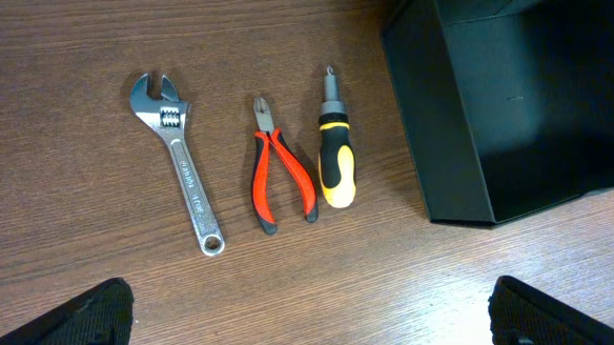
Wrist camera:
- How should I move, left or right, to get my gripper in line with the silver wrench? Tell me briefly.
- Left for the silver wrench.
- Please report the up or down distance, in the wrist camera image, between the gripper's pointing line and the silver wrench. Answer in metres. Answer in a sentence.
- Moving 0.002 m up aligns it.
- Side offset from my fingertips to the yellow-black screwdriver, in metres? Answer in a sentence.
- It comes to 0.013 m to the right.
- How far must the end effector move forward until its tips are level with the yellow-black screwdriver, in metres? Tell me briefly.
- About 0.178 m along the axis.
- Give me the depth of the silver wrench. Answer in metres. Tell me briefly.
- Somewhere near 0.260 m.
